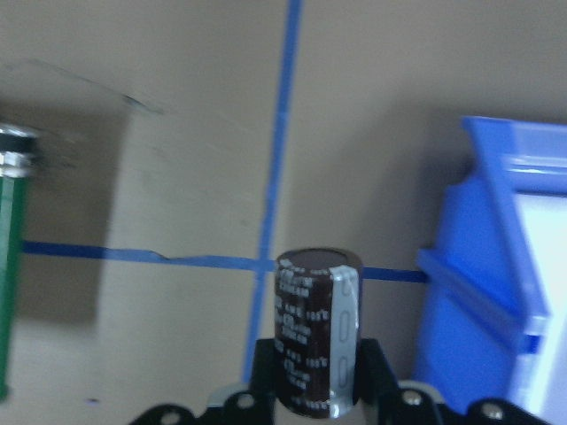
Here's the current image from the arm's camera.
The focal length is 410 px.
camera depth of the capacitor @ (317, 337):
0.134 m
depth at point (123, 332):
0.321 m
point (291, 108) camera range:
0.299 m
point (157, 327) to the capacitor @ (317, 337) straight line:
0.227 m
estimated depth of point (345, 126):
0.304 m
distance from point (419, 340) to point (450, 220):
0.106 m
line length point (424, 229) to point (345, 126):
0.105 m
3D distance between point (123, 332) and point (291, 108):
0.217 m
